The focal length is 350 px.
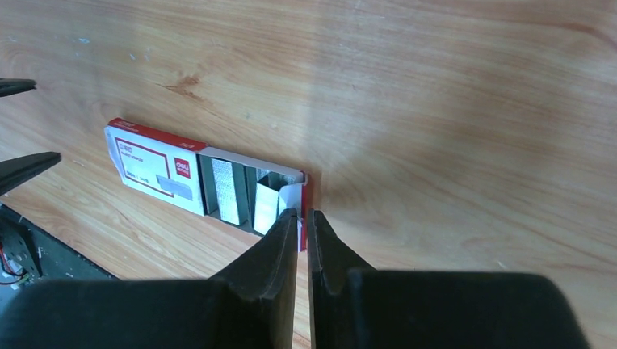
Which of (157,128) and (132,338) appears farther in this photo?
(157,128)

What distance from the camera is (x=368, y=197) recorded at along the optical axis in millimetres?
142

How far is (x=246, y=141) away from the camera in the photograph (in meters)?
0.161

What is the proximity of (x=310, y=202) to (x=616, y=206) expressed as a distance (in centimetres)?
10.5

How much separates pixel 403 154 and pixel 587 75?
0.183ft

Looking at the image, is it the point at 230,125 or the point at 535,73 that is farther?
the point at 230,125

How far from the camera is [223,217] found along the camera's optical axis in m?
0.178

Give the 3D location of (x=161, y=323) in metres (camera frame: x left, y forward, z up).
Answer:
(0.013, 0.031, -0.014)

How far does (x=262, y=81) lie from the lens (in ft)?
0.467

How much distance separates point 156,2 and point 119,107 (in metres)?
0.073

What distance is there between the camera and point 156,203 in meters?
0.223

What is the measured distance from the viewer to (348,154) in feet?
0.452

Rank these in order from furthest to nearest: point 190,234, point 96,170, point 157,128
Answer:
point 96,170
point 190,234
point 157,128

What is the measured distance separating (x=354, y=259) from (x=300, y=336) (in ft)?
0.470

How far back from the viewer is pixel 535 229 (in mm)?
116

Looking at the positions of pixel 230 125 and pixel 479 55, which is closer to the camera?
pixel 479 55

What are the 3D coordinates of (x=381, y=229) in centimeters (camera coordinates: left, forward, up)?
(-3.1, 14.6, -2.3)

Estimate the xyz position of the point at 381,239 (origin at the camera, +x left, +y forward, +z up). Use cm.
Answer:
(-3.1, 14.8, -2.8)

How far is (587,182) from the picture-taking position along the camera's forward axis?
103 millimetres

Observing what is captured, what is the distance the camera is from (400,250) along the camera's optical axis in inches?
5.75

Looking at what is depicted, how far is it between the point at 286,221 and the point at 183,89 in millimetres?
88

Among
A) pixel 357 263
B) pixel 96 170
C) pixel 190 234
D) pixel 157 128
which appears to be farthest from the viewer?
pixel 96 170
